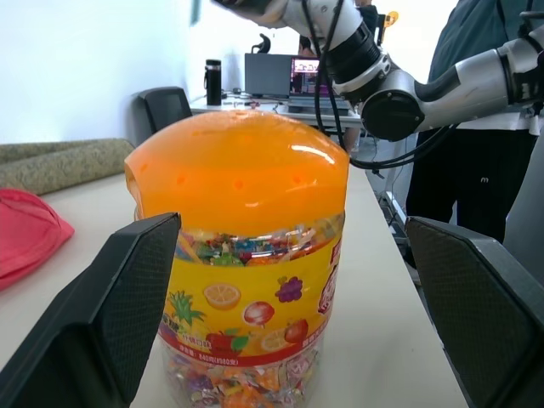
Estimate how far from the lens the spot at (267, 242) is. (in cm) 14.1 centimeters
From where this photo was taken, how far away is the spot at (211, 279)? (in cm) 14.3 centimeters
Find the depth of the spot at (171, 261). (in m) 0.093 meters
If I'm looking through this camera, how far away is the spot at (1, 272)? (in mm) 341 millimeters
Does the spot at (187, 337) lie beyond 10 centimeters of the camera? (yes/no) Yes
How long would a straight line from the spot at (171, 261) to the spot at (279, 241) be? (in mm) 59 millimeters
